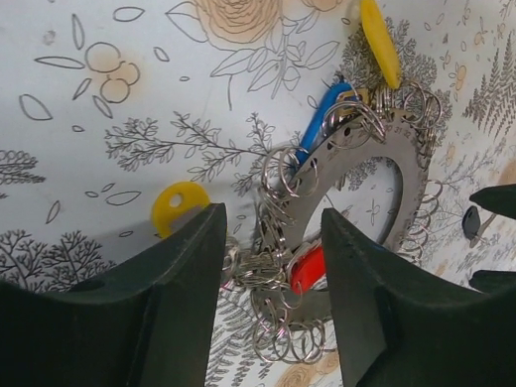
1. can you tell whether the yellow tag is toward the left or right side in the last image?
right
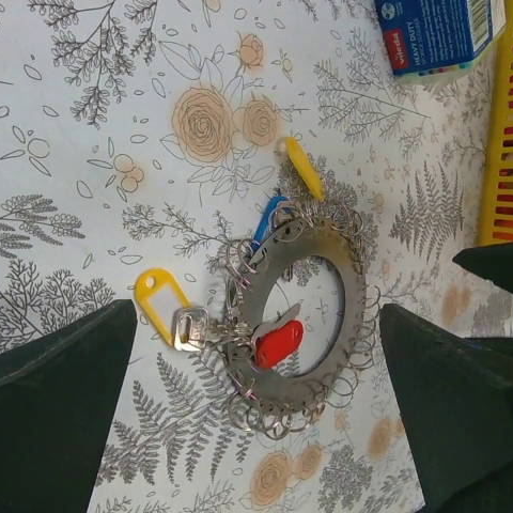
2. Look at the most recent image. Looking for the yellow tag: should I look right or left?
left
